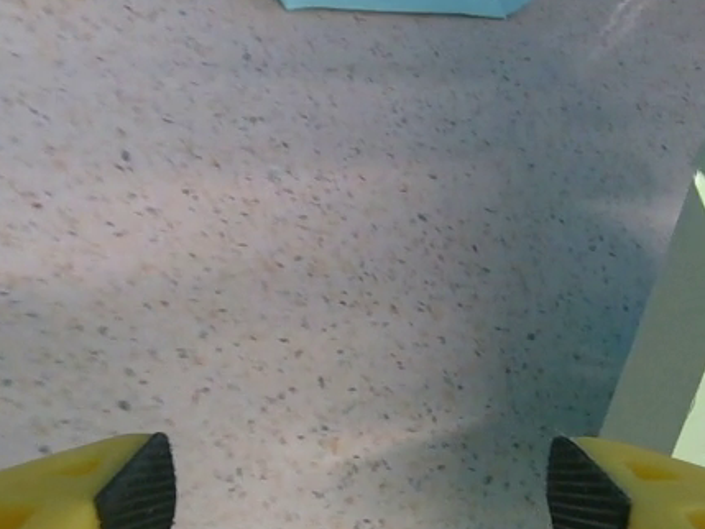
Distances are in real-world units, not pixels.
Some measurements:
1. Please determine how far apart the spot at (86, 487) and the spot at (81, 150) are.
21.9 cm.
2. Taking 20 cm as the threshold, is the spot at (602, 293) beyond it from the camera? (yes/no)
Yes.
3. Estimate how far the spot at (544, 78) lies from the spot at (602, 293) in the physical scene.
14.3 cm.
